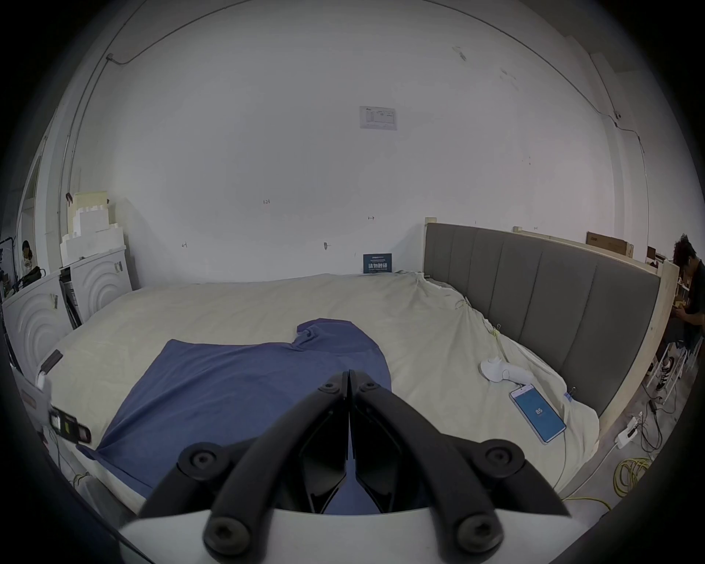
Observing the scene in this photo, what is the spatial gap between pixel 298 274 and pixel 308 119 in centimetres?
94.8

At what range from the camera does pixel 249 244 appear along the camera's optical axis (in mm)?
1152

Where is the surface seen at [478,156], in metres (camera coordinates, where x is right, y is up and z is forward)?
(0.874, 0.870, 1.103)

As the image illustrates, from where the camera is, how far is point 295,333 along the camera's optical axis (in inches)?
23.58

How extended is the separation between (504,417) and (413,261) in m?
1.08

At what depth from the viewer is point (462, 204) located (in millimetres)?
1199

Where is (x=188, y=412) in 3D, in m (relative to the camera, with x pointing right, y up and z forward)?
(-0.337, -0.267, 0.283)

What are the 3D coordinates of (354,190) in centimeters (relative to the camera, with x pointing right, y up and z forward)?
(0.7, 53.0, 112.5)

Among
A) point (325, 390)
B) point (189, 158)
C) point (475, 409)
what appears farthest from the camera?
point (189, 158)

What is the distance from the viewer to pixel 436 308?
708 millimetres

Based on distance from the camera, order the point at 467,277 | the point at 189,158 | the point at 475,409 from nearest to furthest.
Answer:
1. the point at 475,409
2. the point at 467,277
3. the point at 189,158

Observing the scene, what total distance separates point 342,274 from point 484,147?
135.4 cm

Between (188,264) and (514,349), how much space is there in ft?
5.64

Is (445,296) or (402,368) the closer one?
(402,368)

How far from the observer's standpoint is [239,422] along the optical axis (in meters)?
0.29

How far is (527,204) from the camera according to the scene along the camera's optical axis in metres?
1.23

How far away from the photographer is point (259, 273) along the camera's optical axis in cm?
120.8

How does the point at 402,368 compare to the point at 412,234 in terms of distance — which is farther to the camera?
the point at 412,234

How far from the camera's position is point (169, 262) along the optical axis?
111.0cm

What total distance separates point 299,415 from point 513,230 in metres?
1.82

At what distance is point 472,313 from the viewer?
2.016 ft

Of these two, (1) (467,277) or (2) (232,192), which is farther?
(2) (232,192)

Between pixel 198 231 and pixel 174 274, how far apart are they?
0.39 meters
